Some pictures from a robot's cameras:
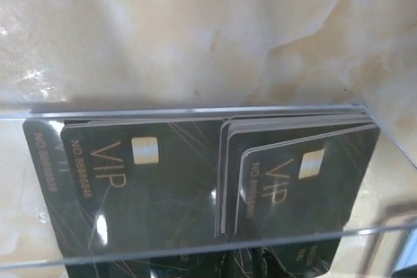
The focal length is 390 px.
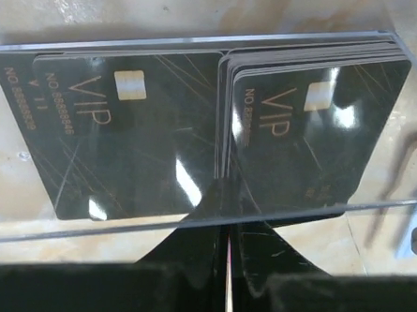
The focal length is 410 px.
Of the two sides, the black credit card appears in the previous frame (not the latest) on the left.
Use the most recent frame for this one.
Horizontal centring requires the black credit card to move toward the left.
